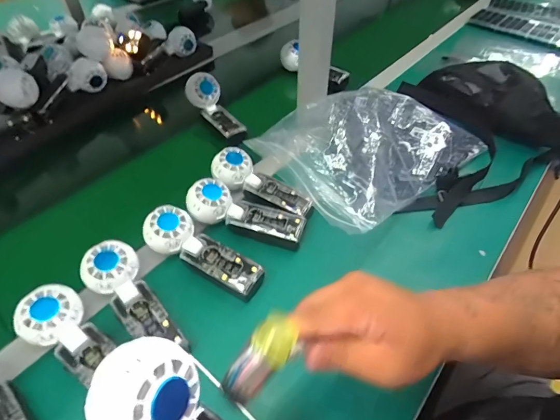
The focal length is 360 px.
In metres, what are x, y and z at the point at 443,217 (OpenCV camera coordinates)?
(0.250, 0.011, 0.545)

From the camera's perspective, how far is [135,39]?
0.756m

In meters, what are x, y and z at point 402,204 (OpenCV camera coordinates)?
(0.184, -0.009, 0.536)

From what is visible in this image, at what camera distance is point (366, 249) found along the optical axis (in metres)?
0.484

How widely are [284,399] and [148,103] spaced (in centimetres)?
73.9

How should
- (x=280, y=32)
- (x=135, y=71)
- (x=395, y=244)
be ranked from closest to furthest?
(x=395, y=244), (x=135, y=71), (x=280, y=32)

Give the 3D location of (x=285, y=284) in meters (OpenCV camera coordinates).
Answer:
(0.007, 0.104, 0.497)

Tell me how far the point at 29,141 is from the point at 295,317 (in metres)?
0.647

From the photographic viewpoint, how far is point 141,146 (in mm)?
897

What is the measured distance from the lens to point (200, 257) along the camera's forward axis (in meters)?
0.458

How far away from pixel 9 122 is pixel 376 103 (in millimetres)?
641

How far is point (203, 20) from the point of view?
111.3cm

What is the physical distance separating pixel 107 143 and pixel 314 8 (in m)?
0.575

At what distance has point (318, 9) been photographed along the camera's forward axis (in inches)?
18.39

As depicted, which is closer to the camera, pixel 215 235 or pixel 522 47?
pixel 215 235

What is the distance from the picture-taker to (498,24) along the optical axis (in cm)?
99.2

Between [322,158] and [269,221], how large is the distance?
11.7 centimetres

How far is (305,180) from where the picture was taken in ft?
1.657

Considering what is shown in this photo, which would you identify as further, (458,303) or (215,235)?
(215,235)

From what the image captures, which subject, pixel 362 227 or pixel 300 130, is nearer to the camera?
pixel 362 227

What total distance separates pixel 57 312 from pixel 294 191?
33.4 centimetres

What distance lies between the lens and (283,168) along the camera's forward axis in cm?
52.9

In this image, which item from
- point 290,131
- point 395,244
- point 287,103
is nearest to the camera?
point 395,244
